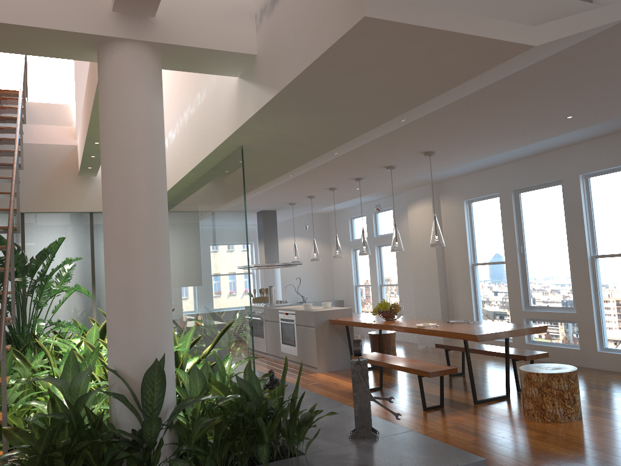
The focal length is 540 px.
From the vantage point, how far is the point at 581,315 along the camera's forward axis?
6.58m

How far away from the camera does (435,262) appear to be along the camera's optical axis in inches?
349

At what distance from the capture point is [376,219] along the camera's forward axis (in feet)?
35.4

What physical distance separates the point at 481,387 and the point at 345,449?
337 centimetres

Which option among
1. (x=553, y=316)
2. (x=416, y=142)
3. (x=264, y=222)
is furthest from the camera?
(x=264, y=222)

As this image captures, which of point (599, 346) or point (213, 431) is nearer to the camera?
point (213, 431)

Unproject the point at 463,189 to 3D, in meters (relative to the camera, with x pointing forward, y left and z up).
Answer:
(8.41, -2.39, 0.68)

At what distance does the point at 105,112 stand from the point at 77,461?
1.66 metres

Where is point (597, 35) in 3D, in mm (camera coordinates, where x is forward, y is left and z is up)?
(2924, -1561, 1073)

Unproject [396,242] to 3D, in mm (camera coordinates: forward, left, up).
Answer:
(6162, -990, -108)

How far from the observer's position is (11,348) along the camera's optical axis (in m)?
3.76

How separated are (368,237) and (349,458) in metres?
8.31

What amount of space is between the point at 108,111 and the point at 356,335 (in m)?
9.32

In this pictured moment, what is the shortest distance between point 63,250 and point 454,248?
18.7 ft

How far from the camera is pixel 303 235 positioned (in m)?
12.2

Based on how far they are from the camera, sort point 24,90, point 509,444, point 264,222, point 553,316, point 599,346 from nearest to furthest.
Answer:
point 509,444
point 24,90
point 599,346
point 553,316
point 264,222

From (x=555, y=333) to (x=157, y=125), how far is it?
6107 millimetres

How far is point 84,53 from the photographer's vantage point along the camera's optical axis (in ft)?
9.34

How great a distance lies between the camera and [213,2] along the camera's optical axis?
2930 millimetres

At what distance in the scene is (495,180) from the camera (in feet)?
25.6

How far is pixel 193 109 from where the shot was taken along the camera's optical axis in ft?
14.4

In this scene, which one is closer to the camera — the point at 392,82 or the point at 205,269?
the point at 392,82

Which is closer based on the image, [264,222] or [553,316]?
[553,316]
